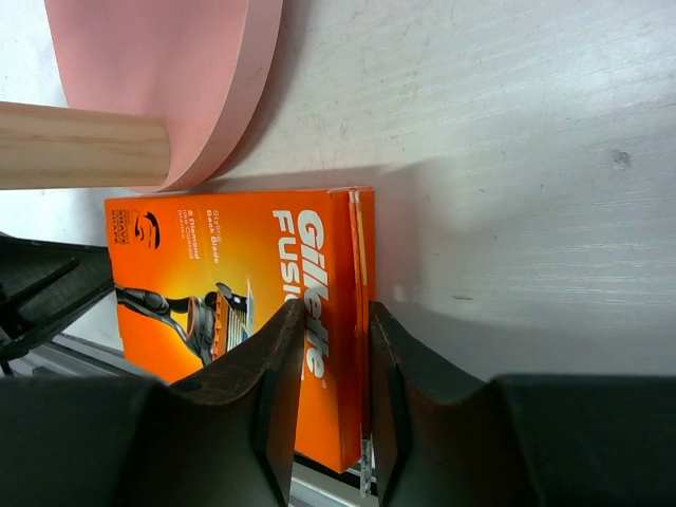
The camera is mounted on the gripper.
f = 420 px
Question: Give me the depth of pixel 385,144.
a: 0.014 metres
b: 0.030 metres
c: 0.138 metres
d: 0.064 metres
Answer: c: 0.138 metres

Question: Pixel 385,144 to pixel 220,348, how far?
a: 0.073 metres
b: 0.112 metres
c: 0.048 metres
Answer: b: 0.112 metres

Question: I'm wondering how far pixel 211,232 is from pixel 34,135.
a: 0.041 metres
b: 0.068 metres
c: 0.025 metres
d: 0.015 metres
Answer: b: 0.068 metres

Question: how far away is pixel 158,246 from the camera in this shot
a: 0.203 metres
b: 0.047 metres
c: 0.098 metres
Answer: a: 0.203 metres

Question: Between pixel 211,232 and pixel 418,79, which is nearer the lens?
a: pixel 211,232
b: pixel 418,79
Answer: b: pixel 418,79

Question: Tell me the distance between pixel 158,246 and pixel 319,371.
a: 0.110 metres
b: 0.194 metres
Answer: a: 0.110 metres

Question: I want to know how far pixel 220,348 is from the camera.
a: 0.053 metres
b: 0.098 metres
c: 0.182 metres
Answer: c: 0.182 metres

Question: What's the z-distance of pixel 319,371 from the camera?
a: 0.310 metres
b: 0.143 metres
Answer: b: 0.143 metres

